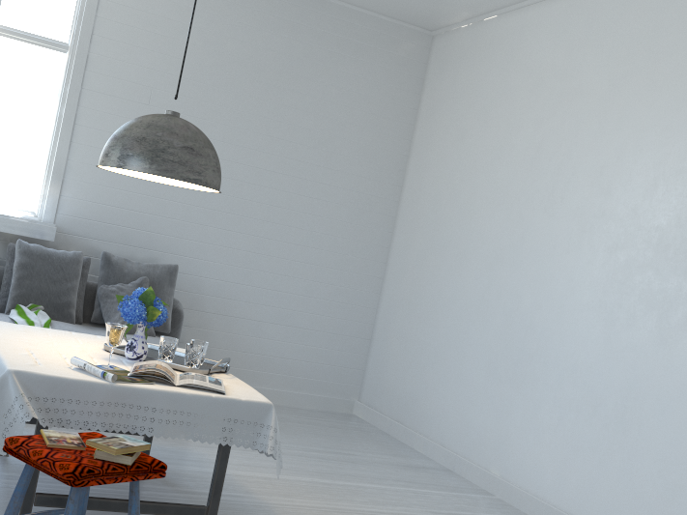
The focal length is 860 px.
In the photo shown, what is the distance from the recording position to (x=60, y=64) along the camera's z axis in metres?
6.85

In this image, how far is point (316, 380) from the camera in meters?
7.94

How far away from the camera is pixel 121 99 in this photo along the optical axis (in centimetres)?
701

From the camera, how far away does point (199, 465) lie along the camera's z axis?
16.9 feet

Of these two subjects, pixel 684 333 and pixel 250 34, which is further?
pixel 250 34

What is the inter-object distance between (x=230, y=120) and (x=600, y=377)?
3809mm

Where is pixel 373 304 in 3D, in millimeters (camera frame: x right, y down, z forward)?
(281, 448, 8124)

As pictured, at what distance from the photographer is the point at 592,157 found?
5801 mm

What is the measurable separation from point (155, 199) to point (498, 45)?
10.2 feet

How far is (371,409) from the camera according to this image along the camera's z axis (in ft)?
25.6

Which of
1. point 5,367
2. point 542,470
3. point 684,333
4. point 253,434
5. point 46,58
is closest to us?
point 5,367

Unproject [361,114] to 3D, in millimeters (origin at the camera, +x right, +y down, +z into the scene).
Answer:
(166, -1317, 7921)

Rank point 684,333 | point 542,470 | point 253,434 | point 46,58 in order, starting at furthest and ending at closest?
point 46,58 > point 542,470 > point 684,333 > point 253,434

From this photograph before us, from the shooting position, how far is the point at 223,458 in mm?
3638

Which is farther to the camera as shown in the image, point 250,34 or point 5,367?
point 250,34

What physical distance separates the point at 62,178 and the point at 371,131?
9.26 feet

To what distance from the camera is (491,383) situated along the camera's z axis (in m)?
6.33

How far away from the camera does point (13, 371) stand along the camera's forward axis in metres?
3.24

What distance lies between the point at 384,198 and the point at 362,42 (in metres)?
1.45

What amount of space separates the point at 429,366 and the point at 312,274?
1436 millimetres

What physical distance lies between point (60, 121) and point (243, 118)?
1.55m

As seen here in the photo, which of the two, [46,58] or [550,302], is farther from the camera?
[46,58]

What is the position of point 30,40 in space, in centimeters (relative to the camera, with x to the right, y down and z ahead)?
(-249, -173, 673)
